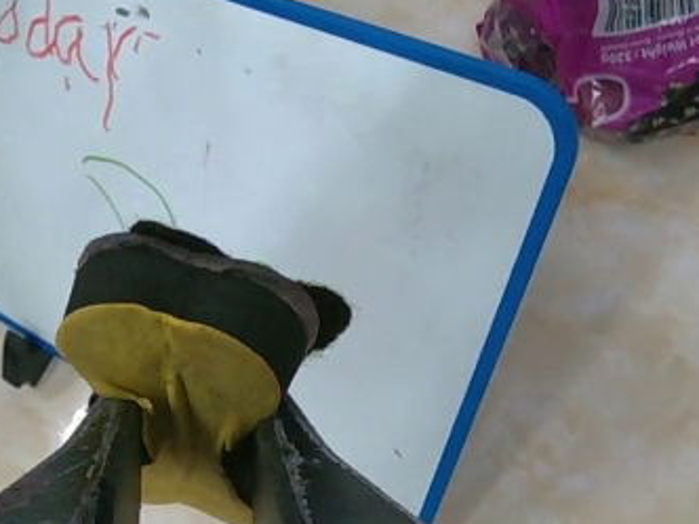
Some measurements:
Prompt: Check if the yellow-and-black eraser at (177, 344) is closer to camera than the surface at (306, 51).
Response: yep

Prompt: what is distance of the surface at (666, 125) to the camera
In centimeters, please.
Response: Its depth is about 38.1 cm.

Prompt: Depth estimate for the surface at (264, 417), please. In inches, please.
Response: It's 4.7 in away.

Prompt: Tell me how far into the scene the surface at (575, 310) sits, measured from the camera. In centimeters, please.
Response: Close to 40.2 cm.

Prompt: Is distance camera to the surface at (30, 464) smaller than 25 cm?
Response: nope

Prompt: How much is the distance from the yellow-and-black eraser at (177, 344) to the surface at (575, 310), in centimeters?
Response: 31.5 cm or so.

